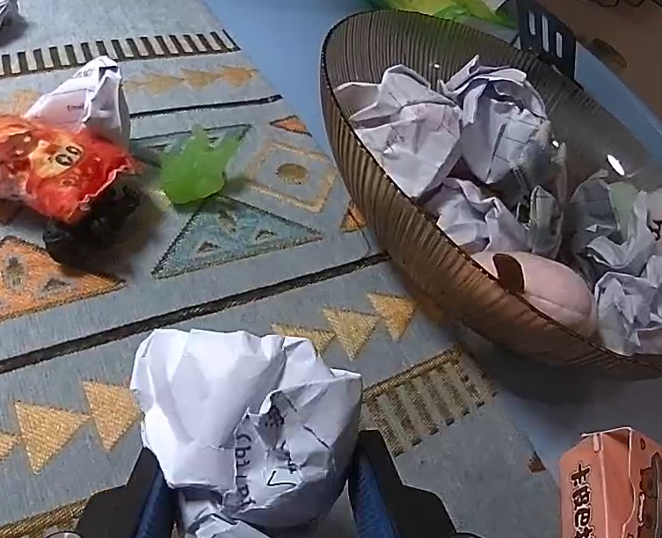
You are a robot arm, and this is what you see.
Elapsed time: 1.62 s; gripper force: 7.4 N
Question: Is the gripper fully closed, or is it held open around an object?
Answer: Held open around an object.

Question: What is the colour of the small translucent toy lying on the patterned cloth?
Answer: Bright green.

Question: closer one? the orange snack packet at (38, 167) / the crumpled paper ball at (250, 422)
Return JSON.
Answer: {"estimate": "crumpled paper ball"}

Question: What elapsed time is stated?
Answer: The stated elapsed time is 1.62 s.

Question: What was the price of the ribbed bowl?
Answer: The price of the bowl cannot be determined from the photo.

